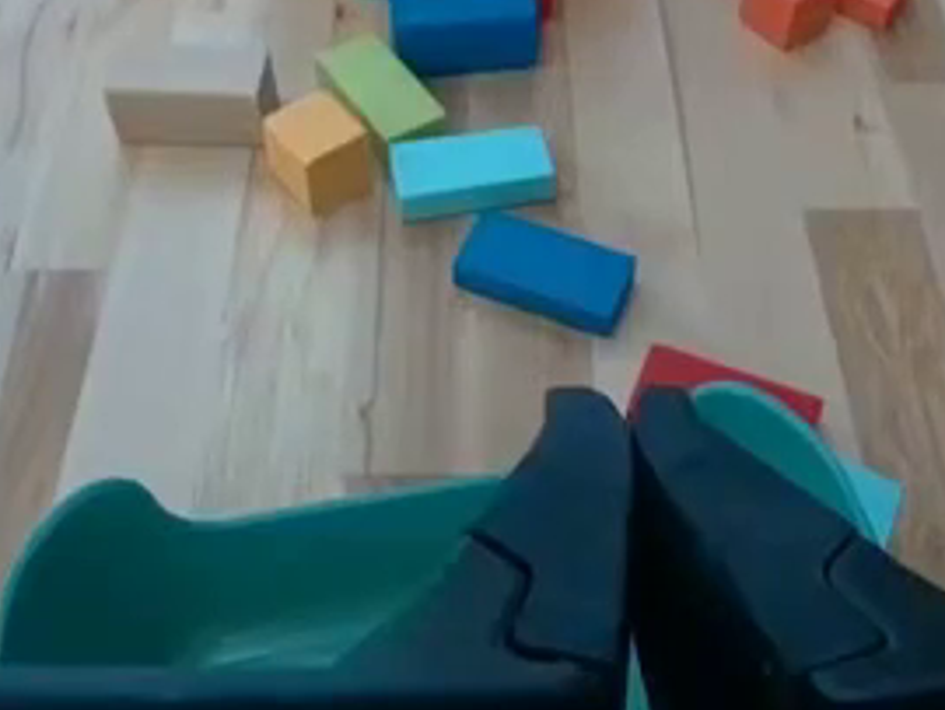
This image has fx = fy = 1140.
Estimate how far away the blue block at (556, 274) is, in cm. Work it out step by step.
Real size ≈ 6.2 cm
Opposite edges: (464, 243), (627, 299)
Size in pixels = √((627 − 464)² + (299 − 243)²) = 172 px
Distance = focal length × real size ÷ size in pixels = 1140 × 6.2 ÷ 172 = 41.1 cm
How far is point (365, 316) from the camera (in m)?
0.41
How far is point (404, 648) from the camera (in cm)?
6.0
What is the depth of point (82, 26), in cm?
50.0
